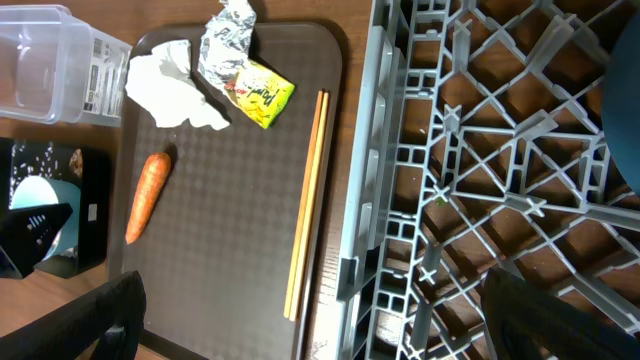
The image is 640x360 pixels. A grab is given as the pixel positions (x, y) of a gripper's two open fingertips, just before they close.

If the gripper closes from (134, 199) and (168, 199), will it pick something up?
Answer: Yes

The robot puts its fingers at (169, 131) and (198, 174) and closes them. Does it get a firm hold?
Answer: No

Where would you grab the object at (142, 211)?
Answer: [[137, 177], [165, 217]]

